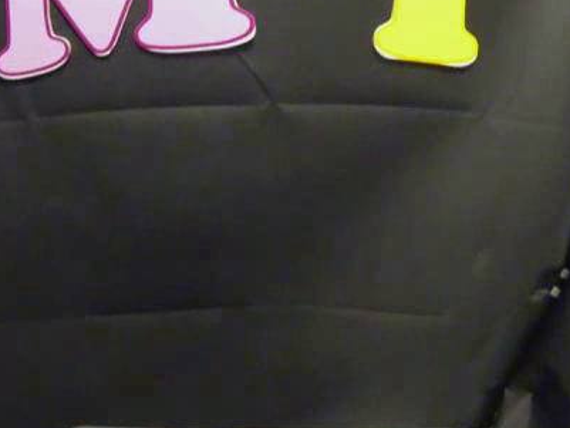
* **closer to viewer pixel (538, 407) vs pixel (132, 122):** pixel (132, 122)
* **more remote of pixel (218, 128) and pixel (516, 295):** pixel (516, 295)
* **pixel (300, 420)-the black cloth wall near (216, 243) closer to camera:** the black cloth wall near (216, 243)
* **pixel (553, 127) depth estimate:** 0.687 metres
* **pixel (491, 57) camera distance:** 0.633 metres
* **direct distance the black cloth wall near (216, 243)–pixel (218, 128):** 0.203 metres
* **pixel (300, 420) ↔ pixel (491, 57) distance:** 0.874 metres
